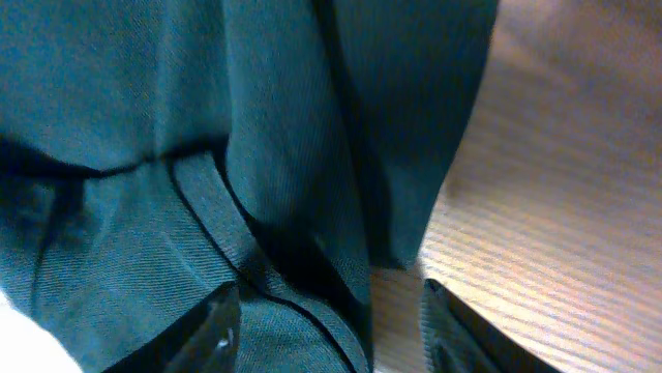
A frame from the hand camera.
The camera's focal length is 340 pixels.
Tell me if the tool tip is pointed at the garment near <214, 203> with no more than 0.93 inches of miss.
no
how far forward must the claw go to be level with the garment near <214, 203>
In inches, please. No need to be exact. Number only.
1
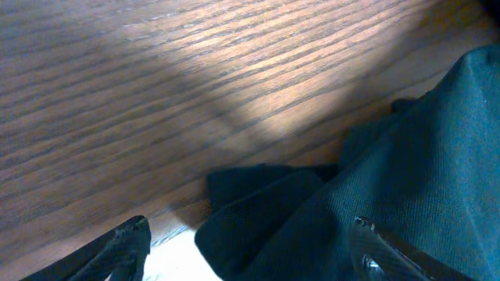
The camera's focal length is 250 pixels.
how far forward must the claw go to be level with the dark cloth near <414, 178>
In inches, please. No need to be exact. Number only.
1
